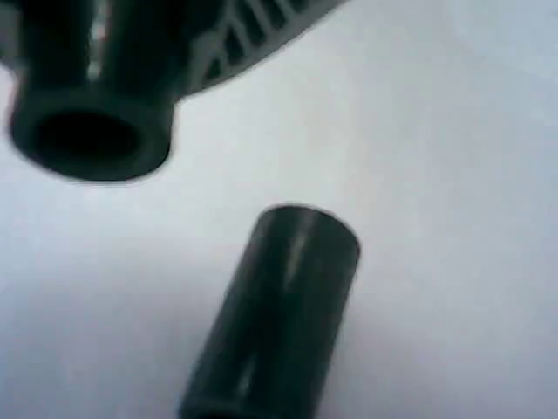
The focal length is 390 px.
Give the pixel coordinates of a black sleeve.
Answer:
(88,131)

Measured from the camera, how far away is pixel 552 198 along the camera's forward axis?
167mm
